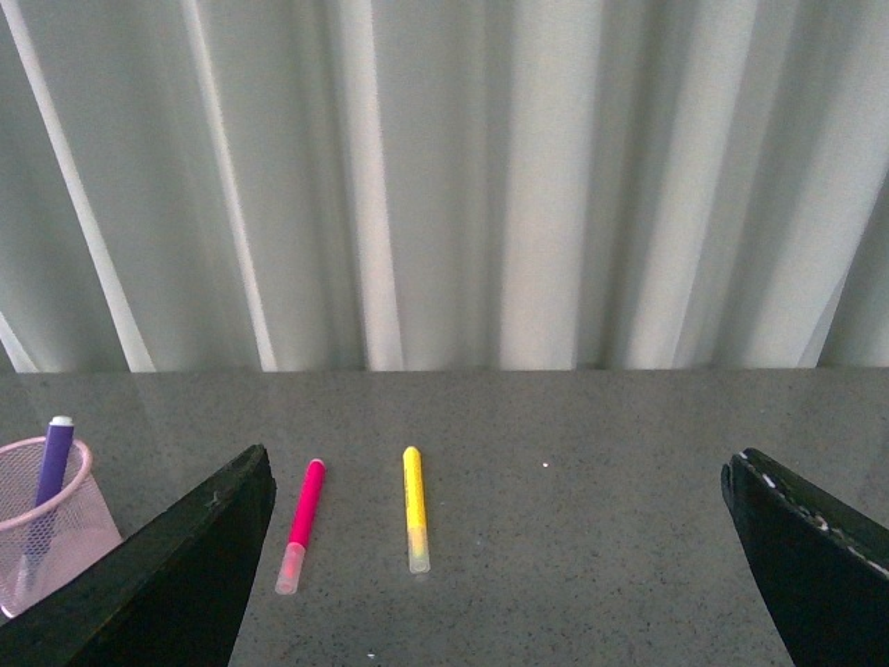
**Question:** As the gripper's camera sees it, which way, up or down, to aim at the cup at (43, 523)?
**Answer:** Go down.

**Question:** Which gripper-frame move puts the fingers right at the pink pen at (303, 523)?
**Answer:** Should be 0.124 m left, 0.283 m down and 0.237 m forward.

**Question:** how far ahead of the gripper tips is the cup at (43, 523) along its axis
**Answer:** 0.162 m.

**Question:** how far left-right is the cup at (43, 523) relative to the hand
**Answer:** Best guess: 0.259 m left.

